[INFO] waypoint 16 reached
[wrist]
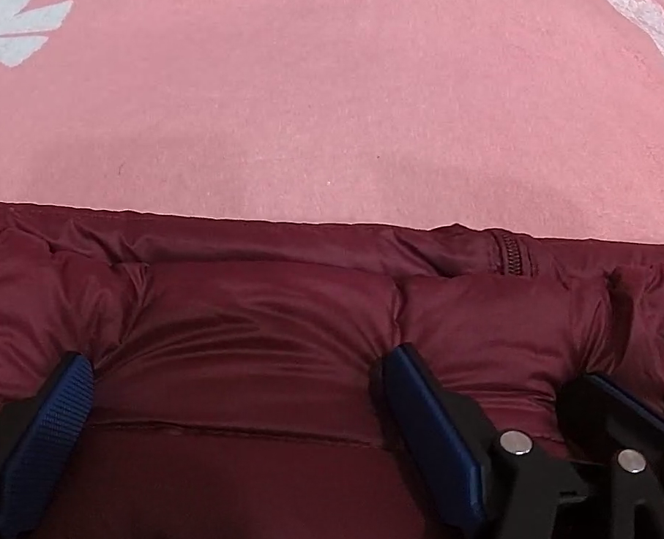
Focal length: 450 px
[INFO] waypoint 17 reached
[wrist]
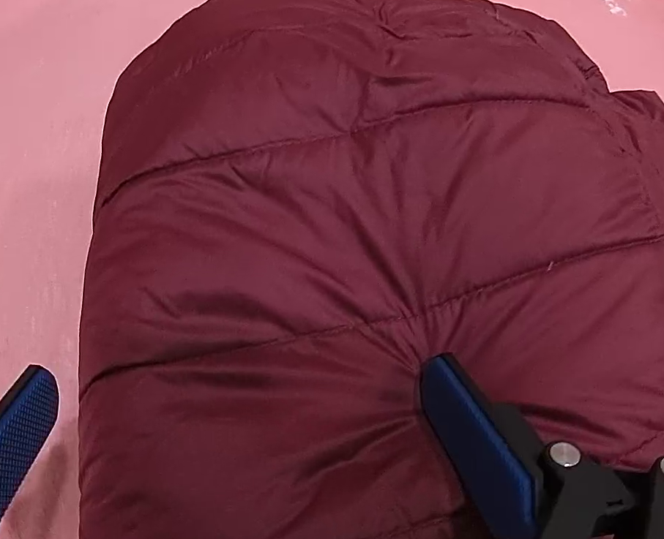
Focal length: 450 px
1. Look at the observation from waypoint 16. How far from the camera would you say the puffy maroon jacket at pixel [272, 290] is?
4.8 inches, roughly.
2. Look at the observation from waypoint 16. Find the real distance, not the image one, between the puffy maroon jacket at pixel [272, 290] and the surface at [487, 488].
Approximately 3.0 inches.
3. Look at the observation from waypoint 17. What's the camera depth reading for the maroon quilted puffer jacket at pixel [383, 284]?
4.8 inches.
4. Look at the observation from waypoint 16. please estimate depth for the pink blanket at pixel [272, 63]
Looks like 8.7 inches.
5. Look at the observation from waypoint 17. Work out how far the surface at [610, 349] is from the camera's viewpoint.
It's roughly 4.4 inches from the lens.
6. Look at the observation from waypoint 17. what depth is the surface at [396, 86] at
Somewhere near 5.5 inches.
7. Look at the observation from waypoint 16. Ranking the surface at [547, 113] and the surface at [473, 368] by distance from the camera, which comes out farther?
The surface at [547, 113] sits farther back.
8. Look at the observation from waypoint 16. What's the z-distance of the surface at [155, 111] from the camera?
The camera is 7.6 inches from the surface at [155, 111].
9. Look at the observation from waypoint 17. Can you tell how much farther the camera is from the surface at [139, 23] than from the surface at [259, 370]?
The surface at [139, 23] sits 7.4 inches further back.
